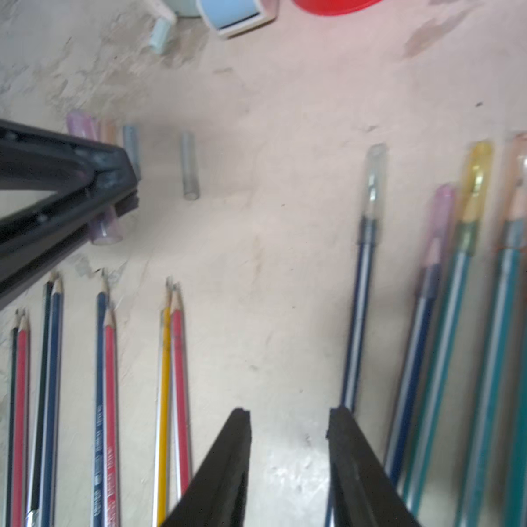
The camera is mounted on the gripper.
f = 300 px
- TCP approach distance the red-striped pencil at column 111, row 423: 2.4 inches
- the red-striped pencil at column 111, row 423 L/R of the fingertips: left
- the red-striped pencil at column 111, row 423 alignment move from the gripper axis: 4.5 inches to the left / 3.2 inches down
